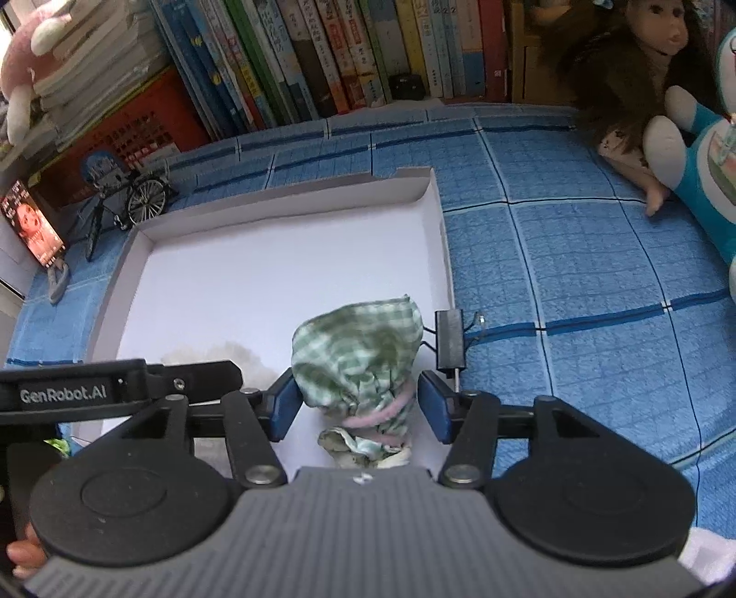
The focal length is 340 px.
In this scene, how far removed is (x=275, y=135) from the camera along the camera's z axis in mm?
356

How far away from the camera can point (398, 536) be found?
42 mm

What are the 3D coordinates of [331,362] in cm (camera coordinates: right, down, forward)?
(-1.2, 2.5, 12.3)

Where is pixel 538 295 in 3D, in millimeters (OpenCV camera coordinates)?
(116, 2, 208)

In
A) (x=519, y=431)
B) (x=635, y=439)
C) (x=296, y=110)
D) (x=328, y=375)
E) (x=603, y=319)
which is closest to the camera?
(x=519, y=431)

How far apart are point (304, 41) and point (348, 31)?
50 millimetres

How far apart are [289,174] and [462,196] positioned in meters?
0.176

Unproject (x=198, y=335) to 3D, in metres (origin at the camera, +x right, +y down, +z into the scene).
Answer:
(-0.133, 0.034, 0.252)

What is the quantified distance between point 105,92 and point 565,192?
487mm

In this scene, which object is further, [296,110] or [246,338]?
[296,110]

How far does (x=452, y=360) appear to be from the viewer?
0.548 feet

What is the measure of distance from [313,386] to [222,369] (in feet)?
0.179

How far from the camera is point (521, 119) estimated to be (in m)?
0.303

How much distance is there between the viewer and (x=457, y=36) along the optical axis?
292mm

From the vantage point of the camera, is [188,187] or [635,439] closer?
[635,439]

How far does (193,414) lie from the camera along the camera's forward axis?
8.3 cm

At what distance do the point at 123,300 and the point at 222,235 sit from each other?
0.405 ft

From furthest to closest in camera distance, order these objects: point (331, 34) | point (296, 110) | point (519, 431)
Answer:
point (296, 110), point (331, 34), point (519, 431)

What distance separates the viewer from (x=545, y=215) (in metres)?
0.238

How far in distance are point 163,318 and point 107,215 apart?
23.6 centimetres

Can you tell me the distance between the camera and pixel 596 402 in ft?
0.543

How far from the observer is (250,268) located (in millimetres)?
272
